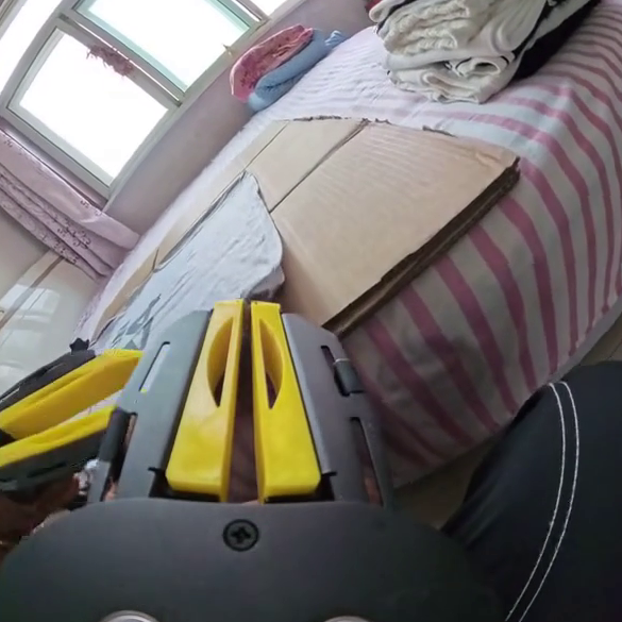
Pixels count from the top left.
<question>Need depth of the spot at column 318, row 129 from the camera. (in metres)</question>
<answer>0.634 m</answer>
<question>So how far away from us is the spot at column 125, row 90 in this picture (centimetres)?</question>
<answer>194.1 cm</answer>
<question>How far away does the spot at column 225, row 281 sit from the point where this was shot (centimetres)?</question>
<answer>45.3 cm</answer>
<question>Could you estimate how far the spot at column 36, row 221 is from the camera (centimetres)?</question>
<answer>188.0 cm</answer>
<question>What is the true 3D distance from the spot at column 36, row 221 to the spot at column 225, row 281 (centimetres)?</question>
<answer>284.4 cm</answer>
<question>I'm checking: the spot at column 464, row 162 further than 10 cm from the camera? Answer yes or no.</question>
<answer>yes</answer>
